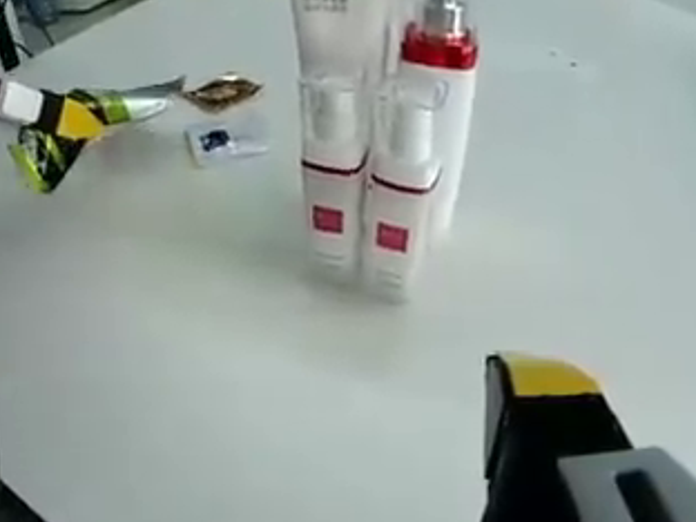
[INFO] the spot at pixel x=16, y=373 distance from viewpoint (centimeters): 20.4
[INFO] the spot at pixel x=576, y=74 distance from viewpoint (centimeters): 47.0
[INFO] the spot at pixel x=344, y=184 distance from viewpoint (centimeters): 21.2
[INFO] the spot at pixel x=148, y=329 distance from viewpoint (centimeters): 23.7
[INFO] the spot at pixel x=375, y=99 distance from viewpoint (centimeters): 19.0
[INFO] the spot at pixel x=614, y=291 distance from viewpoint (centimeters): 26.2
